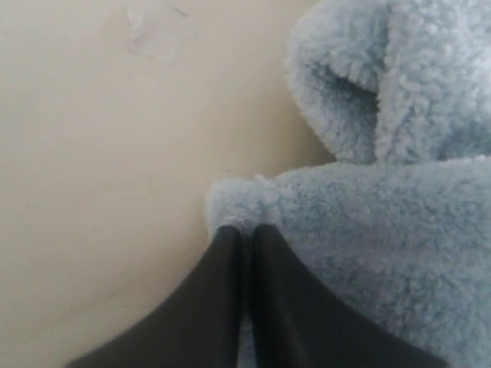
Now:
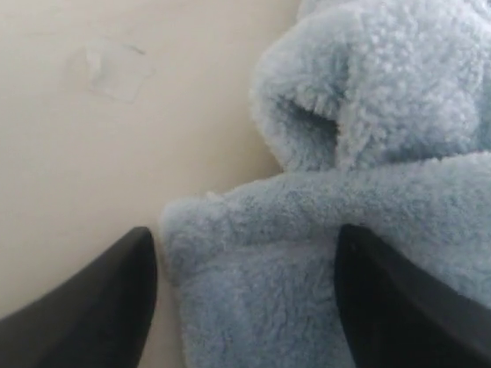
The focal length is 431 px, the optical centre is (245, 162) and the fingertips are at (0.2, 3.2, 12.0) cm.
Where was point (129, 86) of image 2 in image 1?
[167, 48]
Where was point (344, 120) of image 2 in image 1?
[384, 92]
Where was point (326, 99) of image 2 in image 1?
[362, 66]
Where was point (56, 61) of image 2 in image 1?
[99, 19]
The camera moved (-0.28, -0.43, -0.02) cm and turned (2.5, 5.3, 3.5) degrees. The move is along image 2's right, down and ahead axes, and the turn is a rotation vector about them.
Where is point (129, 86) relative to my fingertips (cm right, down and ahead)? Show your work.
Same point in image 1: (167, 48)
Lens distortion: small
Corrected for the turn = (167, 48) rotated by (-2.5, -5.3, -3.5) degrees = (120, 72)
Disparity in y = 72 - 86 = -14 px
Pixels from centre = 72 - 162 = -90 px
Depth = (focal length * move down - pixels from centre * move ahead) / disparity = (431 * (-0.43) - (-90) * (-0.02)) / (-14) = (-185.33 - 1.8) / (-14) = -187.13 / (-14) = 13.4 cm
Right of the camera = (x - centre x) * depth / focal length = (129 - 245) * 13.4 / 431 = -3.6 cm
Down from the camera = (y - centre y) * depth / focal length = (86 - 162) * 13.4 / 431 = -2.4 cm
From the fingertips = (right, down, depth) - fingertips = (-3.6, -2.4, 13.4) - (0.2, 3.2, 12.0) = (-3.8, -5.6, 1.4) cm
Between the fingers? no
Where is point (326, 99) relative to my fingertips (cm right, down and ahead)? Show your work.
Same point in image 1: (362, 66)
Lens distortion: small
Corrected for the turn = (362, 66) rotated by (-2.5, -5.3, -3.5) degrees = (314, 82)
Disparity in y = 82 - 99 = -17 px
Pixels from centre = 82 - 162 = -80 px
Depth = (focal length * move down - pixels from centre * move ahead) / disparity = (431 * (-0.43) - (-80) * (-0.02)) / (-17) = (-185.33 - 1.6) / (-17) = -186.93 / (-17) = 11.0 cm
Right of the camera = (x - centre x) * depth / focal length = (326 - 245) * 11.0 / 431 = 2.1 cm
Down from the camera = (y - centre y) * depth / focal length = (99 - 162) * 11.0 / 431 = -1.6 cm
From the fingertips = (right, down, depth) - fingertips = (2.1, -1.6, 11.0) - (0.2, 3.2, 12.0) = (1.9, -4.8, -1.0) cm
Between the fingers? no
